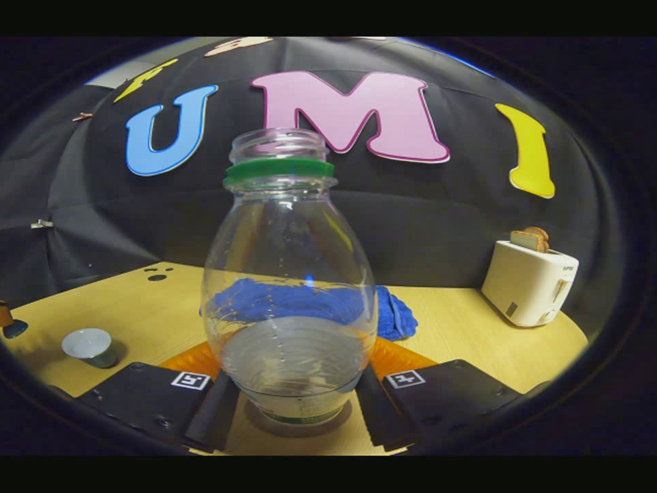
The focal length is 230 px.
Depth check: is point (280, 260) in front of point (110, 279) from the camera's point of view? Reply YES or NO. YES
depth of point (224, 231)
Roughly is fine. Approx. 7 cm
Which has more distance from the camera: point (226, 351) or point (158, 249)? Point (158, 249)
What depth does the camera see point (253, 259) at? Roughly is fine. Approx. 6 cm
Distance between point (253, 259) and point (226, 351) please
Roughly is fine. Approx. 4 cm
